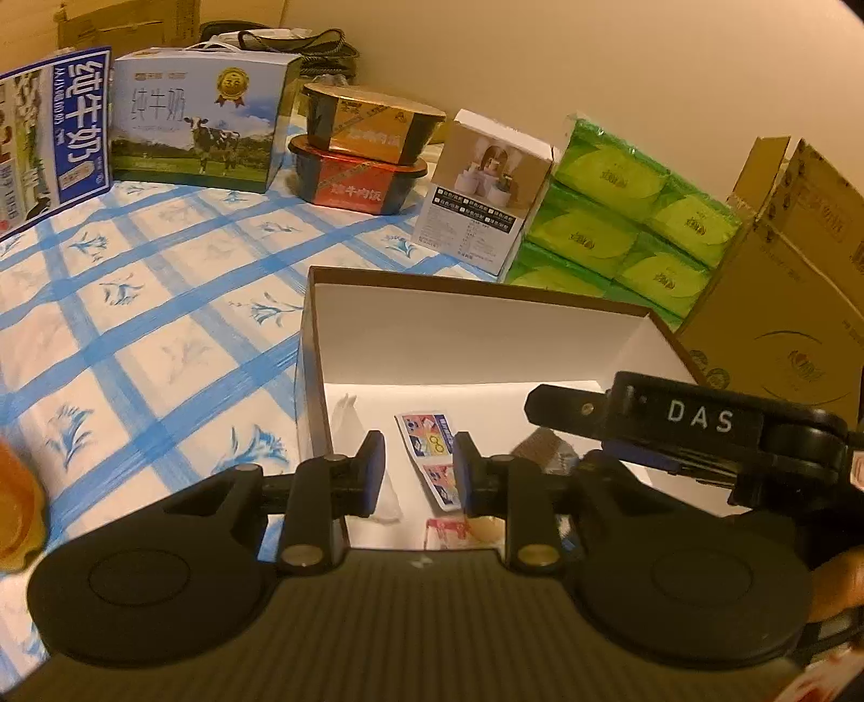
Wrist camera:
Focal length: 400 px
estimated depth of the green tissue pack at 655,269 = 18 inches
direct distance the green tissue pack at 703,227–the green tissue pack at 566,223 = 7 inches
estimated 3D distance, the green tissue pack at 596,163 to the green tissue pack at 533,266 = 6 inches
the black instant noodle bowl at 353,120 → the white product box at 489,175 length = 8 inches
